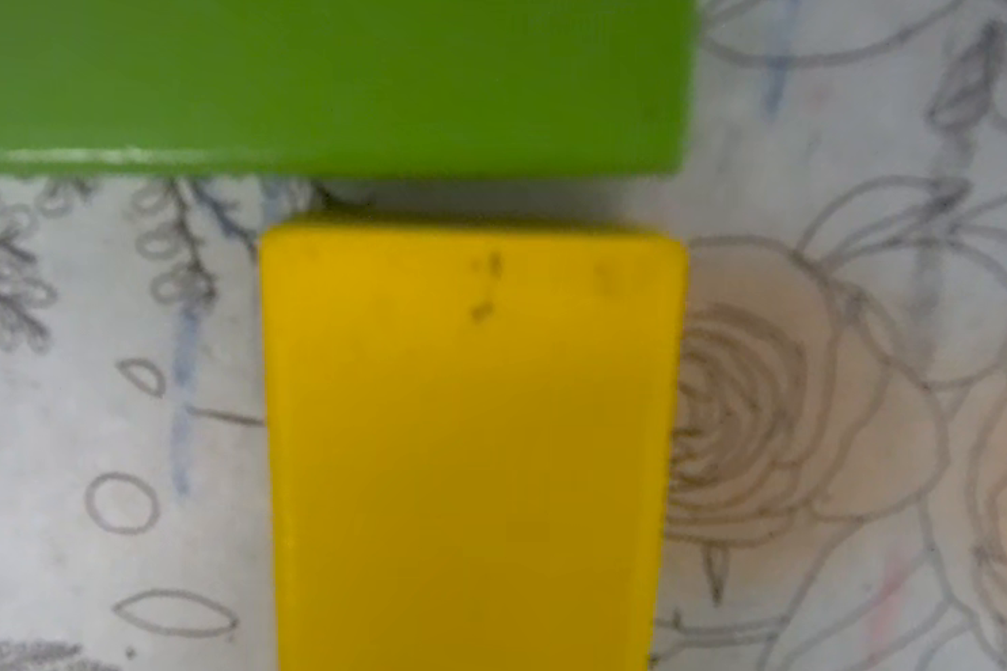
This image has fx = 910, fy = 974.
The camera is three inches above the table.
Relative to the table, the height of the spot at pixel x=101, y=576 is zero inches.
